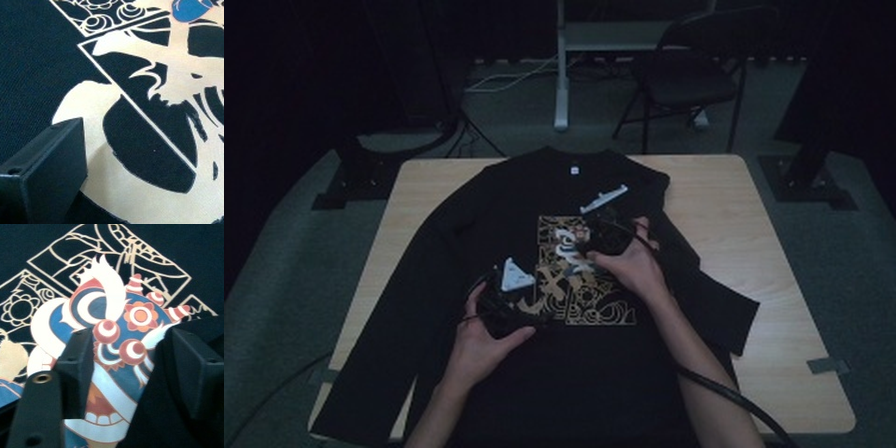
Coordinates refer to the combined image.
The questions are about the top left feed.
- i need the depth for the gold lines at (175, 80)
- about 0.12 m
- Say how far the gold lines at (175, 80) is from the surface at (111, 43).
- about 0.04 m
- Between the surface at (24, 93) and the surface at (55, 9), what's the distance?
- about 0.06 m
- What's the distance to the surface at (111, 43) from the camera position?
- about 0.13 m
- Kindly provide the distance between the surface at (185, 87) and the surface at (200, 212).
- about 0.05 m
